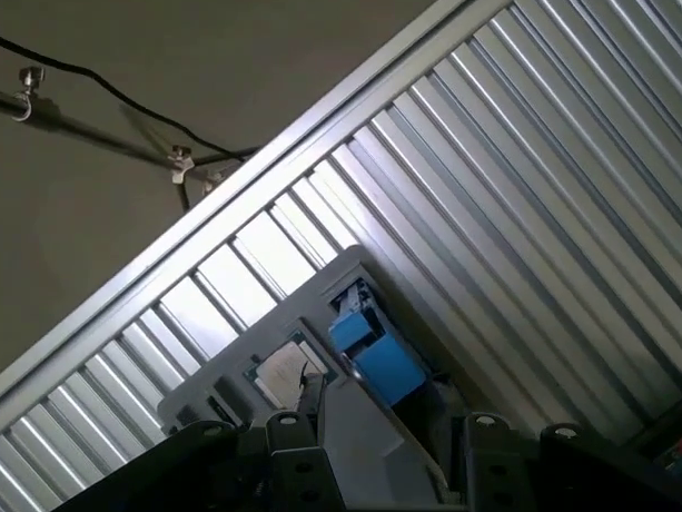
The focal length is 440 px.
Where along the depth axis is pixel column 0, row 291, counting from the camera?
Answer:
approximately 114.9 centimetres
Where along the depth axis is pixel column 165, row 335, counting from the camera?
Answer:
approximately 34.4 centimetres
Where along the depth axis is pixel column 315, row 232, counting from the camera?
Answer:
approximately 33.9 centimetres
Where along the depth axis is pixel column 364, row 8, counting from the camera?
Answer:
approximately 108.1 centimetres
